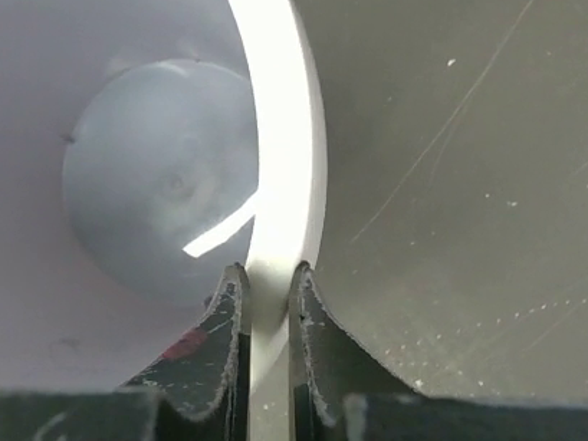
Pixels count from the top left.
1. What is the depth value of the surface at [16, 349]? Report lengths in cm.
about 22.5 cm
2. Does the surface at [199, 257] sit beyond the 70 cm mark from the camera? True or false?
false
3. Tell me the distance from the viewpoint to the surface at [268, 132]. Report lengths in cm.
about 13.7 cm
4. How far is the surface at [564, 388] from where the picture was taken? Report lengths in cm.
about 41.2 cm
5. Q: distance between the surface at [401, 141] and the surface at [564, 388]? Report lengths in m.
about 0.215 m
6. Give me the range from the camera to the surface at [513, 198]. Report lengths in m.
about 0.412 m
